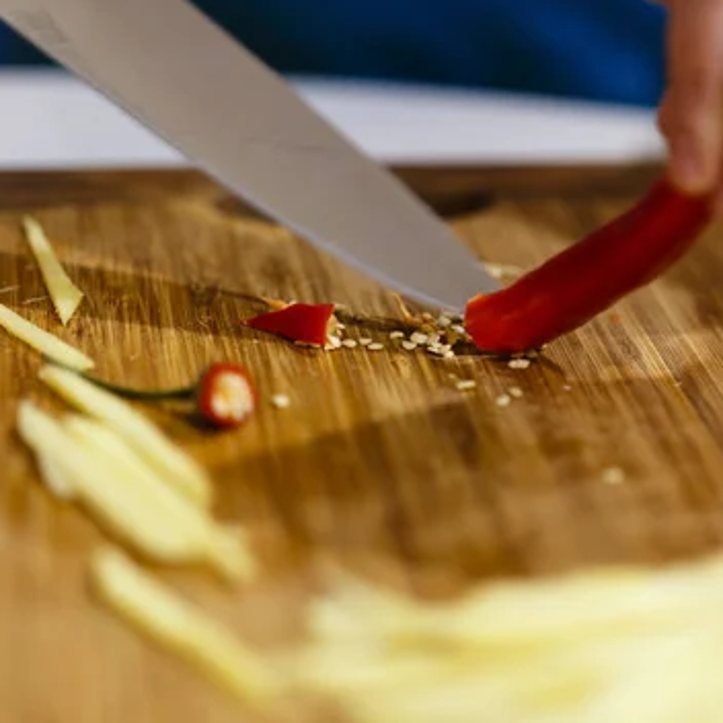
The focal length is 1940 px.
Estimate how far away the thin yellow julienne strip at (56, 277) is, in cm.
39.7
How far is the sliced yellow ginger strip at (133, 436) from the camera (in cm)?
33.7
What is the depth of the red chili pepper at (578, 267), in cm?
37.5
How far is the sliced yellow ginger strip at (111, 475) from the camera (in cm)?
32.1
